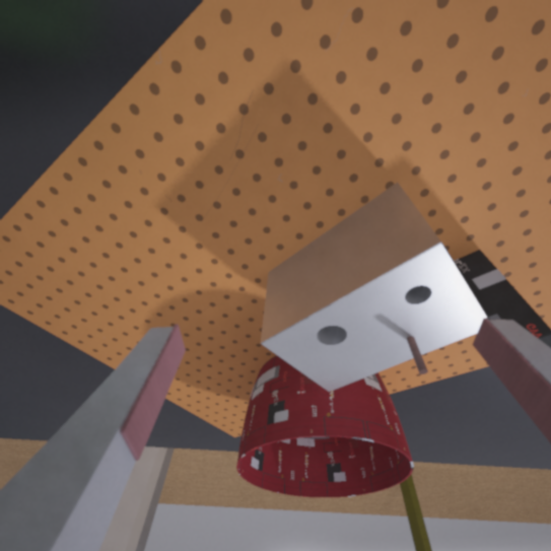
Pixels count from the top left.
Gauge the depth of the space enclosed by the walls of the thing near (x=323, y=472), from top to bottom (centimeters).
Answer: 8
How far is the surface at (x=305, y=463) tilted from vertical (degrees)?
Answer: 4
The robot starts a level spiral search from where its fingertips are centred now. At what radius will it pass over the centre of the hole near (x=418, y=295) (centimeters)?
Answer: 6
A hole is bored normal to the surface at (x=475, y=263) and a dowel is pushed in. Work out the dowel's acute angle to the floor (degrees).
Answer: 0
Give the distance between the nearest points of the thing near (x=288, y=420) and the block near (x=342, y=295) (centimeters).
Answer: 3
